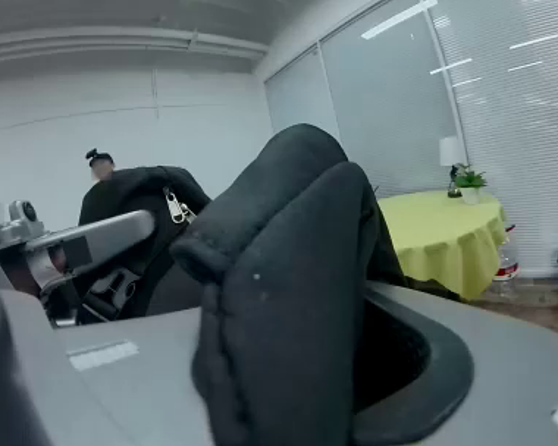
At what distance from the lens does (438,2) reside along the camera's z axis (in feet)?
2.66

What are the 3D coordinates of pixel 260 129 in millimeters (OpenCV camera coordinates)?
(-296, -1268, 2944)

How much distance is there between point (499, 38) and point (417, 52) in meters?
0.64

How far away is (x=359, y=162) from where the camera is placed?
1.96m

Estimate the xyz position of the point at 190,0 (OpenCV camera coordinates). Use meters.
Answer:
(-1.427, -2.780, 2.057)

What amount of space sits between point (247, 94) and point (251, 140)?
685 mm

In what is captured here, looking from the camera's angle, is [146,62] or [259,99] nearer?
[146,62]

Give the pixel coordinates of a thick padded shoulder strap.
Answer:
(281,288)

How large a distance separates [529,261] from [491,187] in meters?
0.68

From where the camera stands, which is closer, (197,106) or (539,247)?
(539,247)

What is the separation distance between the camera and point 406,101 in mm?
1376

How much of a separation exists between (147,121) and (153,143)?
275 millimetres

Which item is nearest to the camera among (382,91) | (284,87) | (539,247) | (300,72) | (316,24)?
(539,247)

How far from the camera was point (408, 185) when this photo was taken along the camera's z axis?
1632mm

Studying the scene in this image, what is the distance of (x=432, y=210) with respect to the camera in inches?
42.58

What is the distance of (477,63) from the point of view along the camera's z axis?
2.728 feet

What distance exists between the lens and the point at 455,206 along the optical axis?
1001 mm

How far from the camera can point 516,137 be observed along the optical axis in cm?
84.1
